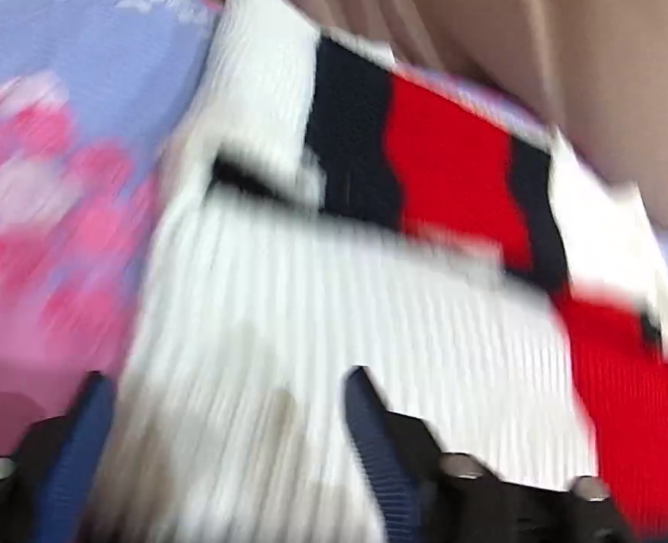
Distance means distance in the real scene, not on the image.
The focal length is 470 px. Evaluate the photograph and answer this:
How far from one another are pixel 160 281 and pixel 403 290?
112 mm

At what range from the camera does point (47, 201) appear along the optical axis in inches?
6.19

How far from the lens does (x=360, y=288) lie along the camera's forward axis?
204 mm

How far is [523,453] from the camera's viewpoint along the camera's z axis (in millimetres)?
195

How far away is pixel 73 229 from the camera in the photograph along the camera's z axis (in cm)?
15.7

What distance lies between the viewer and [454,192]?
267 mm

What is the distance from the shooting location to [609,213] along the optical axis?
41.8 centimetres

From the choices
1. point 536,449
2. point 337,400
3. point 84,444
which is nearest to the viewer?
point 84,444

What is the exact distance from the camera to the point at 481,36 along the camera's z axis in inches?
16.78

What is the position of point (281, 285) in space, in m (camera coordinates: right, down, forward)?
(-0.021, 0.005, 0.184)

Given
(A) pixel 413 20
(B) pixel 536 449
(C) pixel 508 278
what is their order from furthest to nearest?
1. (A) pixel 413 20
2. (C) pixel 508 278
3. (B) pixel 536 449

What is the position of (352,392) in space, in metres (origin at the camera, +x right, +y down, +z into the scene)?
(0.005, 0.030, 0.114)

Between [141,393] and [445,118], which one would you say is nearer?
[141,393]

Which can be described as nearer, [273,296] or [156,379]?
[156,379]

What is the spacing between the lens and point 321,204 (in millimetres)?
218

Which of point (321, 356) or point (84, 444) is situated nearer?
point (84, 444)

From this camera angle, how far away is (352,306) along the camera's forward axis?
0.643 feet

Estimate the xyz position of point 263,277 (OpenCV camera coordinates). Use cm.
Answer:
(-2.7, 0.3, 18.2)

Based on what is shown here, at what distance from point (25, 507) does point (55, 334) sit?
85 mm

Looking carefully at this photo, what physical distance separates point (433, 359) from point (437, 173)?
11.6 centimetres

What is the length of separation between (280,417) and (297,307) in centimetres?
4.6

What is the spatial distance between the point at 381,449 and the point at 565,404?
0.609ft

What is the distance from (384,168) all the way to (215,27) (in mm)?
158
